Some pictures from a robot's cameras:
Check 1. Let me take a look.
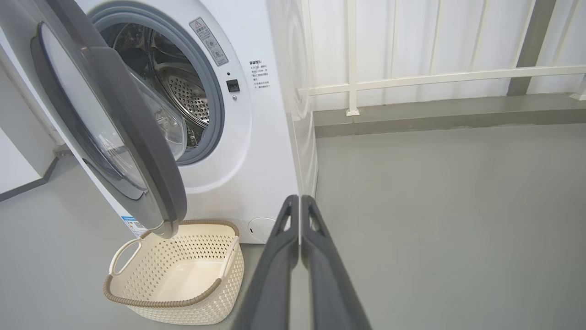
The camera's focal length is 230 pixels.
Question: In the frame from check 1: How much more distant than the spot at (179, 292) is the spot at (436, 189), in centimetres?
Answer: 14.5

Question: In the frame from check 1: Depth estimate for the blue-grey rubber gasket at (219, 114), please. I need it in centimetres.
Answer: 44.6

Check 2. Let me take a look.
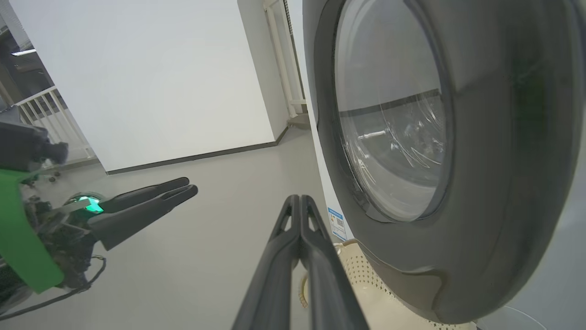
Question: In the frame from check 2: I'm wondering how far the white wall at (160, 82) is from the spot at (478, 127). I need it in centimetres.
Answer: 178.1

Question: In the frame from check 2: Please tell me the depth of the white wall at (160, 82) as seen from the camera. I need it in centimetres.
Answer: 150.1

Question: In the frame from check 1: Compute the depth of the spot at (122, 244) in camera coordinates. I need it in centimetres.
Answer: 73.5

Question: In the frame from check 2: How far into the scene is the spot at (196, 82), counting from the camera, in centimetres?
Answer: 148.2

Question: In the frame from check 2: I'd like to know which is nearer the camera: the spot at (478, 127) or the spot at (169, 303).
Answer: spot at (478, 127)

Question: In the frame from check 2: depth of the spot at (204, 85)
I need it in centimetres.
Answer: 148.6

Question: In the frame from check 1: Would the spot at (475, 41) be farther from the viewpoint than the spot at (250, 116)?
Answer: Yes

